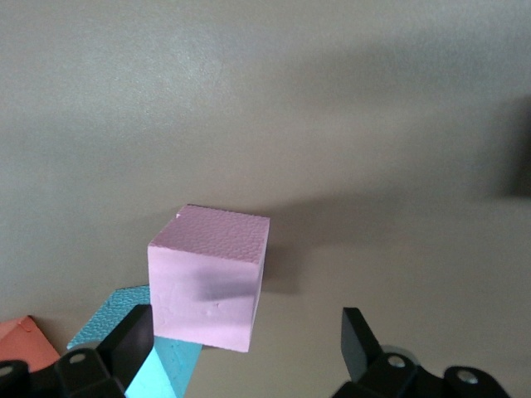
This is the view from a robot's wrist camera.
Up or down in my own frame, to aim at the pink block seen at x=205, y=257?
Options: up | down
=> up
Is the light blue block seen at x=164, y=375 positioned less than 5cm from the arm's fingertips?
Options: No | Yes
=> No
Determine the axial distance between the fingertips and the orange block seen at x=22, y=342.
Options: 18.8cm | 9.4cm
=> 9.4cm
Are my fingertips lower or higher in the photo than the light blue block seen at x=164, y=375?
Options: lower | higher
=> higher
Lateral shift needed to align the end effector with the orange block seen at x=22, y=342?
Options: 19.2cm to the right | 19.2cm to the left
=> 19.2cm to the left
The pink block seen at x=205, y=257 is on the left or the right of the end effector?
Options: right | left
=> left
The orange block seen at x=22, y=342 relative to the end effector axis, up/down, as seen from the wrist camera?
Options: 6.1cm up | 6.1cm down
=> 6.1cm down
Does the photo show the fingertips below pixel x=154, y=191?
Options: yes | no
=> yes
